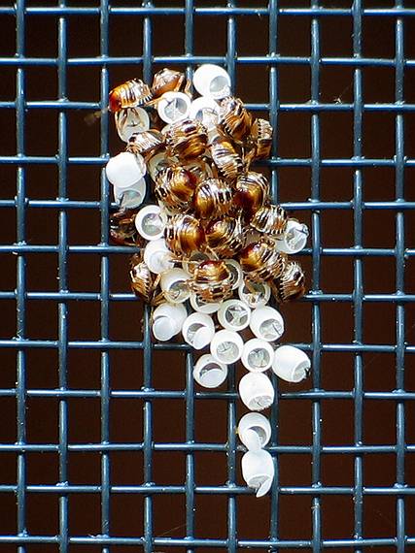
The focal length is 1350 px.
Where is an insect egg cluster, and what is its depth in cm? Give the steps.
Pixel: (208, 239)
Endpoints: (164, 70), (269, 486)
Size in pixels = √((269 − 164)² + (486 − 70)²) = 429 px
True size ≈ 1.4 cm
Depth = focal length × true size ÷ size in pixels = 1350 × 1.4 ÷ 429 = 4.4 cm
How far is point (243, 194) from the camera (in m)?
0.044
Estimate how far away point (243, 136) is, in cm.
4.5
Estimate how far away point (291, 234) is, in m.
0.046
